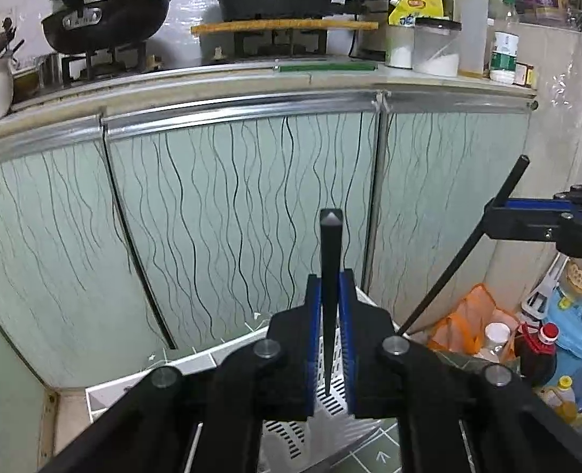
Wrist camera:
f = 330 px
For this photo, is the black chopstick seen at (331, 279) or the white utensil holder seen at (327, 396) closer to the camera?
The black chopstick

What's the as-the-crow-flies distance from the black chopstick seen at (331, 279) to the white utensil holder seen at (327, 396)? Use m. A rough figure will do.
0.14 metres

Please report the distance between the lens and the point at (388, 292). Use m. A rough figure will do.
0.75 metres

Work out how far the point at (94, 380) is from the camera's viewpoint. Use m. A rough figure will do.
0.70 metres

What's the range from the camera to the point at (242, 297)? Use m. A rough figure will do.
0.66 metres

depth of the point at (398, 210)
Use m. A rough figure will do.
0.62 metres

